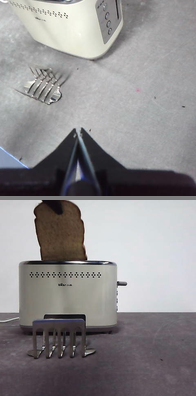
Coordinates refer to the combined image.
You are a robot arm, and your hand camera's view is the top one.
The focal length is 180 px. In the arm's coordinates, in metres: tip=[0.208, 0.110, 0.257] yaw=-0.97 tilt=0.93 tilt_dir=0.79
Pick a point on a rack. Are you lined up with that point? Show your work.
Rack: at (43, 85)
Where the gripper would land if lowered straight down: (110, 182)
Offset right in the picture ≈ -0.152 m
Offset up in the picture ≈ 0.226 m
Picture right, in the arm's axes = (cos(yaw), sin(yaw)) = (cos(-0.97), sin(-0.97)) = (0.565, -0.825)
Picture up, in the arm's axes = (-sin(yaw), cos(yaw)) = (0.825, 0.565)
Move = offset right * picture right + offset up * picture up = -0.152 * (0.565, -0.825) + 0.226 * (0.825, 0.565) = (0.101, 0.253) m
New position = tip + move = (0.208, 0.110) + (0.101, 0.253) = (0.309, 0.363) m
Length of the move = sqrt(0.101^2 + 0.253^2) = 0.272 m
Lined up (within 0.02 m)? 0.272 >= 0.02, so no
